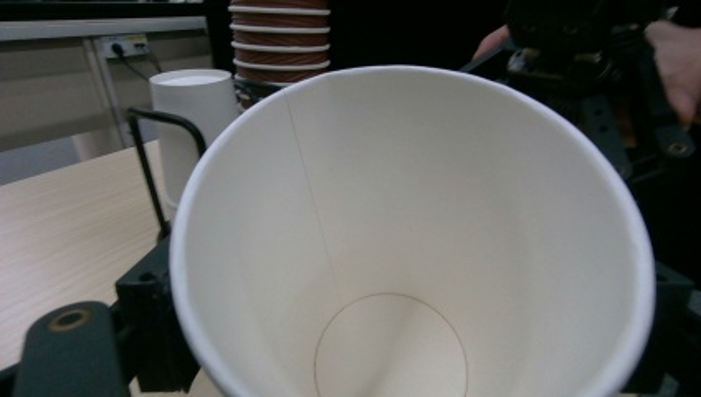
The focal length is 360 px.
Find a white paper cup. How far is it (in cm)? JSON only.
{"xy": [412, 252], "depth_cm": 14.2}
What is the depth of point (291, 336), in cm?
11.6
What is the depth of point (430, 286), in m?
0.148
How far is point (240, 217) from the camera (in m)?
0.088
